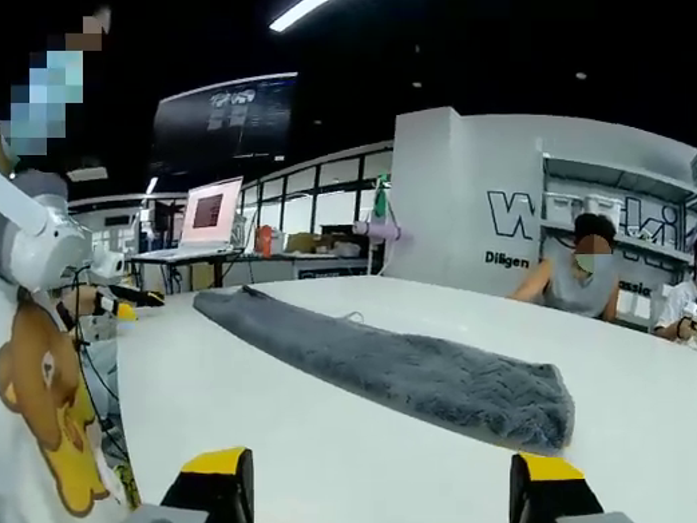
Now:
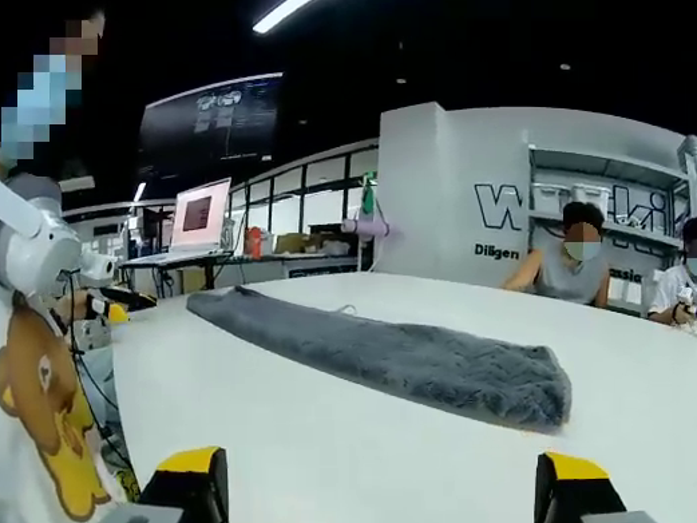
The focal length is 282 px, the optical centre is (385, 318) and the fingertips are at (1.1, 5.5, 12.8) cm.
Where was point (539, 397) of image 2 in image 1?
[541, 421]
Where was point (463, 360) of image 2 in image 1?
[468, 376]
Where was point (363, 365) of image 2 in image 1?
[366, 378]
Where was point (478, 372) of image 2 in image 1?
[482, 389]
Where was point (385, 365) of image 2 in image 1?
[389, 380]
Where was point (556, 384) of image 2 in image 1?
[560, 407]
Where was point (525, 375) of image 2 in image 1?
[529, 395]
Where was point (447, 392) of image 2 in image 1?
[450, 411]
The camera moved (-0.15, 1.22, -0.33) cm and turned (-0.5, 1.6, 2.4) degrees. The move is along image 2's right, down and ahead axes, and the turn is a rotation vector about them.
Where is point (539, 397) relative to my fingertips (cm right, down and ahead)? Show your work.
Same point in image 1: (541, 421)
Lens distortion: too large to triangulate
Depth ≈ 22.6 cm
Right of the camera ≈ 14.3 cm
Down from the camera ≈ 7.4 cm
From the fingertips = (right, down, depth) - fingertips = (14.3, 7.4, 22.6) - (1.1, 5.5, 12.8) = (13.2, 1.9, 9.8) cm
Between the fingers? no
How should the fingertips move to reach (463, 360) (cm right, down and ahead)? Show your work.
Same point in image 1: (468, 376)
Lens distortion: too large to triangulate
Depth ≈ 32.5 cm
Right of the camera ≈ 9.4 cm
Down from the camera ≈ 5.0 cm
From the fingertips = (right, down, depth) - fingertips = (9.4, 5.0, 32.5) - (1.1, 5.5, 12.8) = (8.3, -0.5, 19.7) cm
Between the fingers? no
